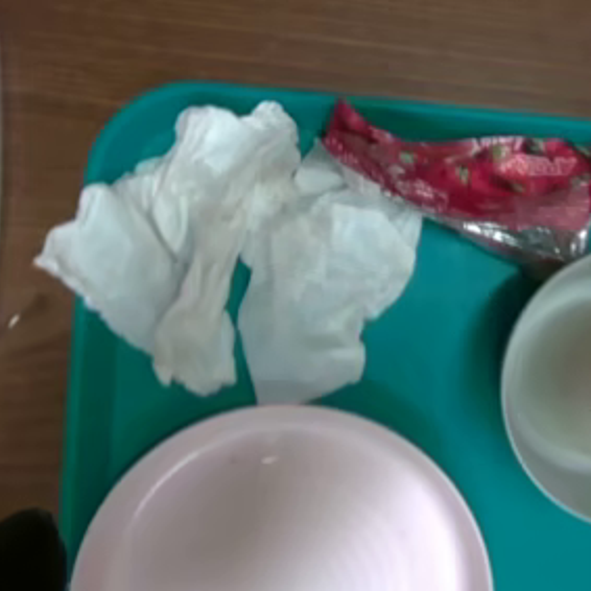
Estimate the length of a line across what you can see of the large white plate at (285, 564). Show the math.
Real size: about 17.7 cm
Edge pixels: (84, 544), (483, 544)
Size in the image = 483 - 84 = 399 px
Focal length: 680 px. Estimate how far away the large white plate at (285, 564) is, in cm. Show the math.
Distance from the camera = focal length * real size / size in the image = 680 * 17.7 / 399 = 30.2 cm
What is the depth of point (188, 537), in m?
0.307
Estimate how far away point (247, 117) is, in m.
0.303
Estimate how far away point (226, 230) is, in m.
0.284
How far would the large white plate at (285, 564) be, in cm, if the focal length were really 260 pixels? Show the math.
Distance from the camera = focal length * real size / size in the image = 260 * 17.7 / 399 = 11.5 cm
